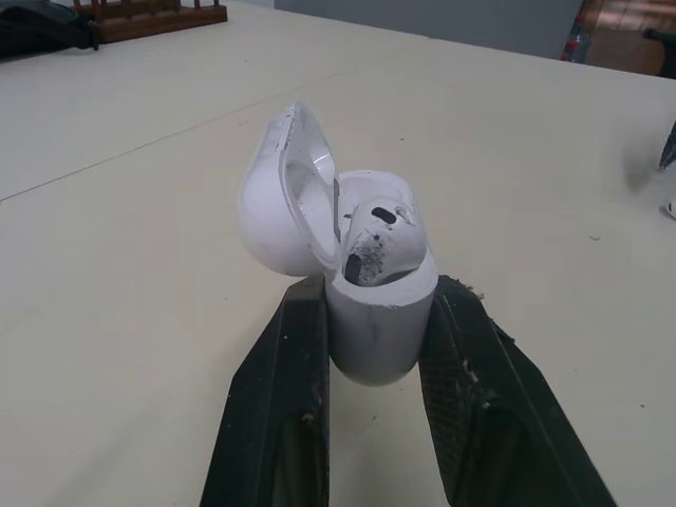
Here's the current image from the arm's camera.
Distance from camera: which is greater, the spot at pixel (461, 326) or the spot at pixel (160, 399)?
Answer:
spot at pixel (160, 399)
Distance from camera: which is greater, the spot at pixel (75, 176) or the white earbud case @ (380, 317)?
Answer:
spot at pixel (75, 176)
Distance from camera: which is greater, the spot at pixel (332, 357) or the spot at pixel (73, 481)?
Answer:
spot at pixel (73, 481)
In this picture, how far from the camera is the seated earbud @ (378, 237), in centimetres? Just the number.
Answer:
7.1
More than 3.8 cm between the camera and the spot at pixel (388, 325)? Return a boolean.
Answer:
true
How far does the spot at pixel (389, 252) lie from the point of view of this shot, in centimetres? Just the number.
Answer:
7.1
